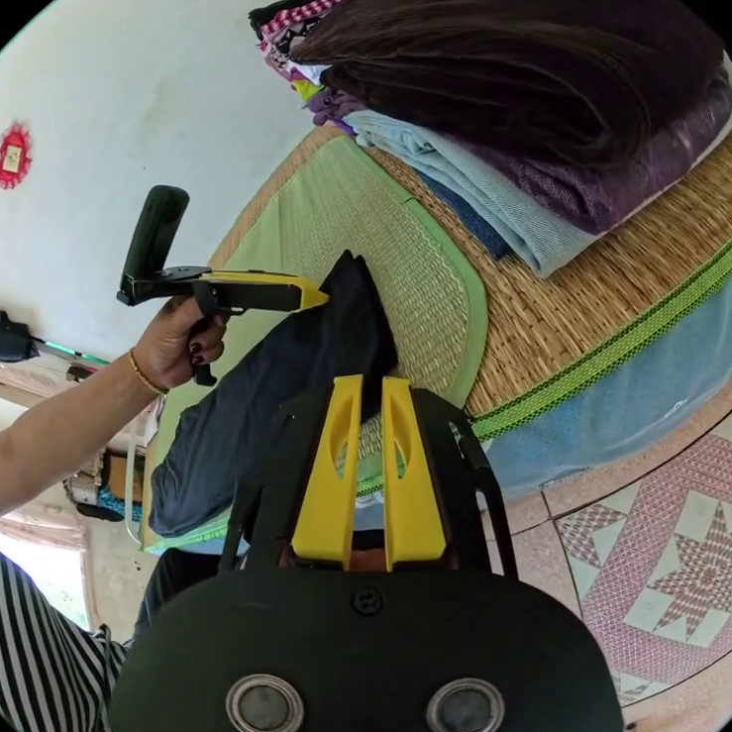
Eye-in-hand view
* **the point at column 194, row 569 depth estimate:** 18.8 inches
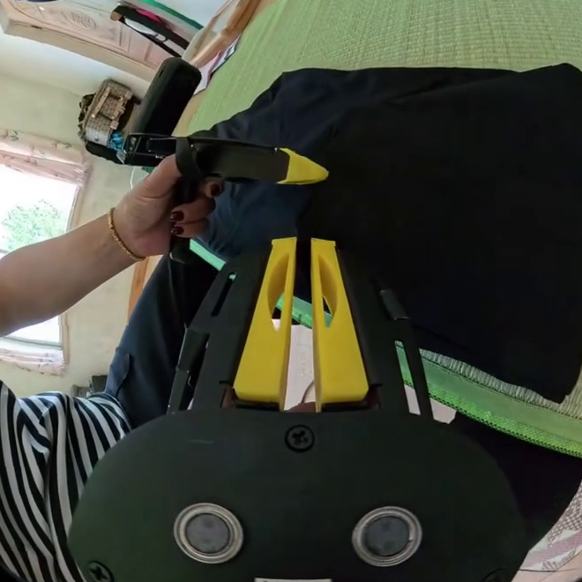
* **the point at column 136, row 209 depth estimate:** 6.8 inches
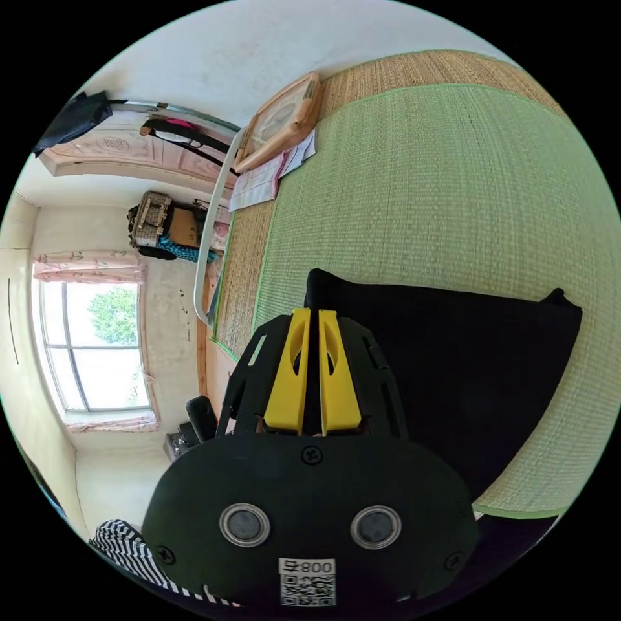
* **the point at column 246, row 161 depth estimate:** 16.0 inches
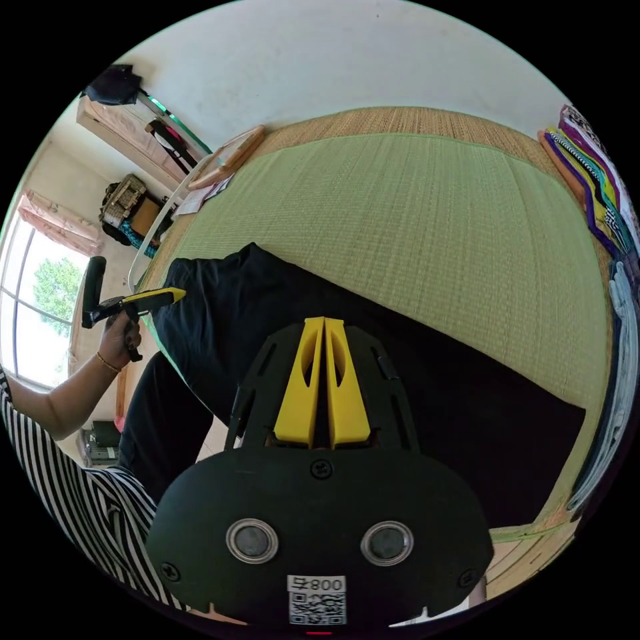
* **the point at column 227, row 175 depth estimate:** 20.1 inches
